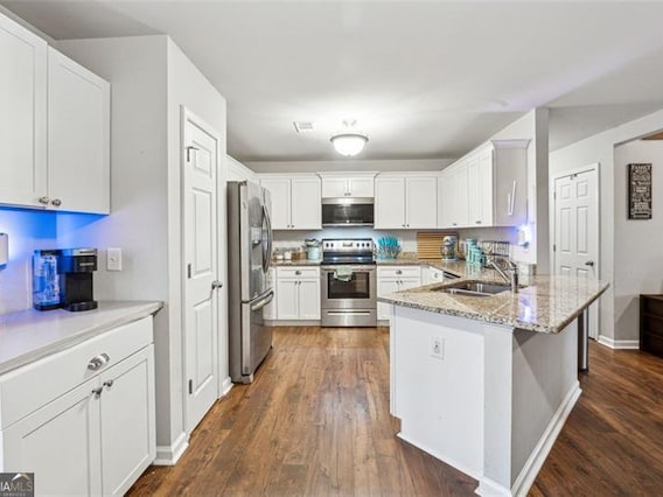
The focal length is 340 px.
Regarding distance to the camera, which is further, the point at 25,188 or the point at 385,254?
the point at 385,254

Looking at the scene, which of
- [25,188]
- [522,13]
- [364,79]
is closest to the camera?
[25,188]

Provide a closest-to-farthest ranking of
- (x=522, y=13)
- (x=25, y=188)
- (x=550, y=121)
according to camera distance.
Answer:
(x=25, y=188) → (x=522, y=13) → (x=550, y=121)

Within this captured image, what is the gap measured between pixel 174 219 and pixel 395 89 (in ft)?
6.53

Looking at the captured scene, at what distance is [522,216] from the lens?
348 cm

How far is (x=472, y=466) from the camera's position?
1.79 meters

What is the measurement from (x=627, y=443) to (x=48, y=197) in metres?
3.48

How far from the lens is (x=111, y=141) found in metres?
2.03

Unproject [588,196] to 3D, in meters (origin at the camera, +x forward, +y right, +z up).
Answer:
(4.12, 3.12, 0.63)

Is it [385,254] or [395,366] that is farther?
[385,254]

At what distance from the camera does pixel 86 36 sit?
206 cm

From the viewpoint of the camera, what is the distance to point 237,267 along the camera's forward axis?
300 centimetres

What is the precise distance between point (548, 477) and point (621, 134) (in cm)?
368

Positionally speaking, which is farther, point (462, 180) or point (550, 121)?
point (462, 180)

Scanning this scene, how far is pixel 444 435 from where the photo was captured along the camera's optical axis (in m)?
1.92

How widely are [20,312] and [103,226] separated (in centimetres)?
58

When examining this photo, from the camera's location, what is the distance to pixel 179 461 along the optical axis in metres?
1.98

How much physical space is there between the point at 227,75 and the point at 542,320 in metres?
2.57

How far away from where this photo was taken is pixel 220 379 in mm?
2748

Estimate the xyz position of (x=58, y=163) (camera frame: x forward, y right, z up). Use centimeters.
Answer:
(167, -131, 41)

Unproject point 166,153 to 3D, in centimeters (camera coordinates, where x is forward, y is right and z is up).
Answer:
(200, -96, 55)

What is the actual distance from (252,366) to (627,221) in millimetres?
4341

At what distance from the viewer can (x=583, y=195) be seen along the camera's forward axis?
13.9ft
